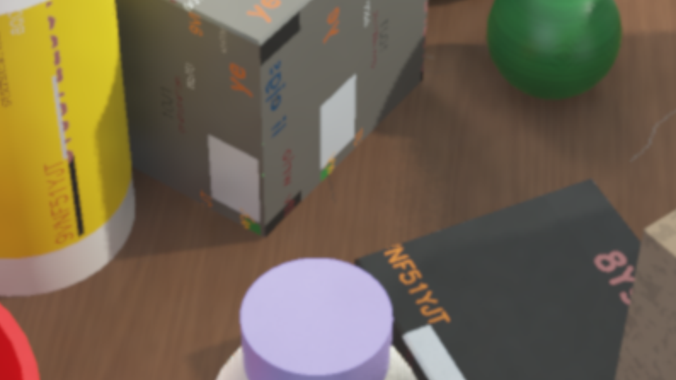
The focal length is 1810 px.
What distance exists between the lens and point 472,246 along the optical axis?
18.26 inches

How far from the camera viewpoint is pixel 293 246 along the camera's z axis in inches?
19.66

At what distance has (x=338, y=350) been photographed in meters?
0.352

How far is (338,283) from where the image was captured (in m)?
0.364
